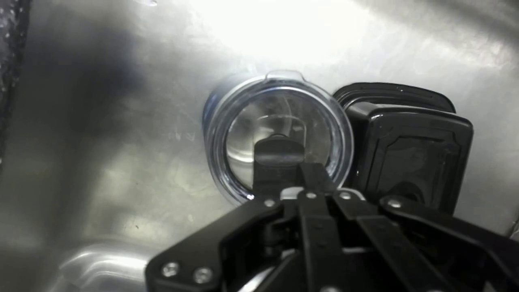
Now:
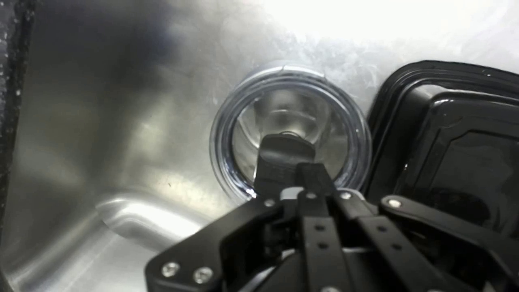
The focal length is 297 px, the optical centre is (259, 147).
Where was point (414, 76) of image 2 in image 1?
[349, 97]
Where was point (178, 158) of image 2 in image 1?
[145, 197]
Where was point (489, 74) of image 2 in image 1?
[401, 90]
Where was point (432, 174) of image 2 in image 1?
[377, 176]
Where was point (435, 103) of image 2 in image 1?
[372, 118]
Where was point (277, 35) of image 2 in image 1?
[232, 70]
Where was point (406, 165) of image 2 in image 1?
[357, 172]
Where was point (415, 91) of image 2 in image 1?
[353, 109]
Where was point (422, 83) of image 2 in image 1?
[356, 101]
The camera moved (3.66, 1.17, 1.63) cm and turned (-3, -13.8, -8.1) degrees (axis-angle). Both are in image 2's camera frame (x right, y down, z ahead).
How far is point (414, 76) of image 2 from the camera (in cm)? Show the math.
Same point in image 1: (349, 97)
Lens distortion: small
Without the rotation = (349, 97) rotated by (3, 13.8, 8.1) degrees = (445, 94)
Parallax in x = 445 - 414 = 31 px
Pixels from centre = 445 - 259 = 186 px
Depth = (focal length * move right - pixels from centre * move ahead) / parallax = (297 * 3.66 - 186 * 1.63) / 31 = (1087.02 - 303.18) / 31 = 783.84 / 31 = 25.3 cm
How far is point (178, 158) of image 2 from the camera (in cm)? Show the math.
Same point in image 1: (145, 197)
Lens distortion: small
Without the rotation = (145, 197) rotated by (3, 13.8, 8.1) degrees = (217, 168)
Parallax in x = 217 - 178 = 39 px
Pixels from centre = 217 - 259 = -42 px
Depth = (focal length * move right - pixels from centre * move ahead) / parallax = (297 * 3.66 - (-42) * 1.63) / 39 = (1087.02 - (-68.46)) / 39 = 1155.48 / 39 = 29.6 cm
